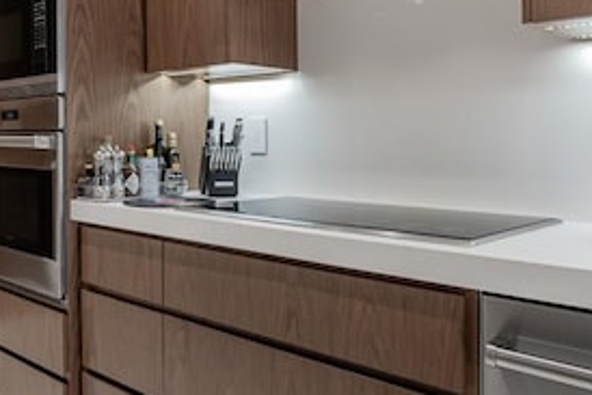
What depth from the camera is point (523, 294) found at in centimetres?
114

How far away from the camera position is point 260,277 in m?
1.55

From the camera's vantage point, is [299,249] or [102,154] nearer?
[299,249]

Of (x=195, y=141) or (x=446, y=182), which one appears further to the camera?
(x=195, y=141)

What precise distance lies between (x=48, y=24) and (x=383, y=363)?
1.58m

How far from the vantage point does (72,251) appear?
2.13 meters

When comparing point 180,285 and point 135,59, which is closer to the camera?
point 180,285

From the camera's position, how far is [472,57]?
1808mm

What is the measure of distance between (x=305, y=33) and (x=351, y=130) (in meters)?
0.41

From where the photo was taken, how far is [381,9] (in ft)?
6.55

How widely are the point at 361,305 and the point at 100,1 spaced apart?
1.46m

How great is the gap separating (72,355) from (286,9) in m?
1.40

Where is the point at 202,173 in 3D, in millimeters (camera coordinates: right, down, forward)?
(-374, -100, 2460)

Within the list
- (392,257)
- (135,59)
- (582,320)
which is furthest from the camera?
(135,59)

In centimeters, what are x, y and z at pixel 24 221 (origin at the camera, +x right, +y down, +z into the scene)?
(-99, 8, 227)

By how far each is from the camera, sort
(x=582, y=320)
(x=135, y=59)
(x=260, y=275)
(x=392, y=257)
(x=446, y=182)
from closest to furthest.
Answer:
(x=582, y=320) < (x=392, y=257) < (x=260, y=275) < (x=446, y=182) < (x=135, y=59)

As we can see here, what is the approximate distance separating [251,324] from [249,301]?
0.06 m

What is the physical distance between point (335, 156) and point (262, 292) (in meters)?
0.73

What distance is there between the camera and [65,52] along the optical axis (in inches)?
81.1

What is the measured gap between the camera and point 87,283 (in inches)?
82.8

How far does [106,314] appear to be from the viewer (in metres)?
2.03

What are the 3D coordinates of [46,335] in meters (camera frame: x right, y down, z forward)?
(-0.88, 0.48, 2.22)

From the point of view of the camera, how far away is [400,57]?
1959 millimetres
